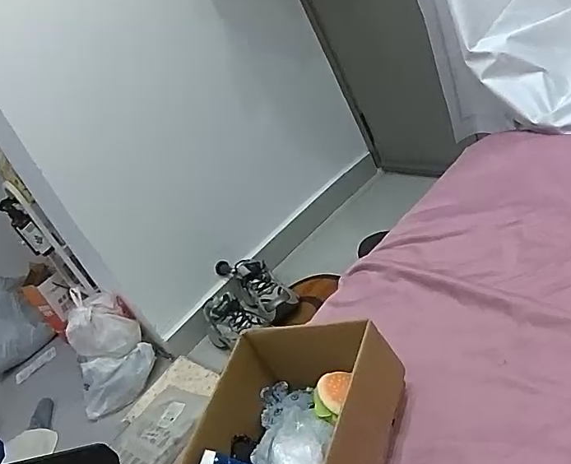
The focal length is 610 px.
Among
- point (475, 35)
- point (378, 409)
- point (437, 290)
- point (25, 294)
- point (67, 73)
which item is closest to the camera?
point (378, 409)

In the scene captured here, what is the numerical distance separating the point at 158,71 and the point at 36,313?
1094mm

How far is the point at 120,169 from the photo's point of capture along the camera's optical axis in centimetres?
159.2

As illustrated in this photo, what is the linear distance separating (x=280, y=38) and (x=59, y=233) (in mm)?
856

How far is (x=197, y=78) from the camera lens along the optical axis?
5.532 feet

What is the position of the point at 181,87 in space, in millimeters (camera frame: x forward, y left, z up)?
(1661, 291, 403)

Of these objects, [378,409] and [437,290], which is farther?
[437,290]

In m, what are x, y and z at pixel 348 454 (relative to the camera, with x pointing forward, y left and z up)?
(0.484, -0.050, -0.184)

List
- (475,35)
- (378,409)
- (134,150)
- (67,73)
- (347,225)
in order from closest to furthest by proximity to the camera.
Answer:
(378,409)
(475,35)
(67,73)
(134,150)
(347,225)

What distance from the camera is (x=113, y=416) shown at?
1.628m

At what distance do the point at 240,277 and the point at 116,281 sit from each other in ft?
1.126

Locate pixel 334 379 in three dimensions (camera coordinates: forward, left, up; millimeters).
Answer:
(562, -45, -137)

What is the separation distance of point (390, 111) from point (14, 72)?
1122 millimetres

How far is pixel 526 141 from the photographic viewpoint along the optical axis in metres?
0.867

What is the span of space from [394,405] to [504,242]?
0.884 feet

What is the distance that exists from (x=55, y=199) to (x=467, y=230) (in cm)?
112.4

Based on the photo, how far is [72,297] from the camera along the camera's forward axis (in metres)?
1.759

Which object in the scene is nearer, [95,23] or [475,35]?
[475,35]

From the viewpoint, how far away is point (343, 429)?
48.7 centimetres

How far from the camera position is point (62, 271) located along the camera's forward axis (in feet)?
6.260

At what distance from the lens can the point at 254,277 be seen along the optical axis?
5.454 feet

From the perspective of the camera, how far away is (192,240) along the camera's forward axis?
5.731ft

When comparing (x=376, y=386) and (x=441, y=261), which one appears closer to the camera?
(x=376, y=386)
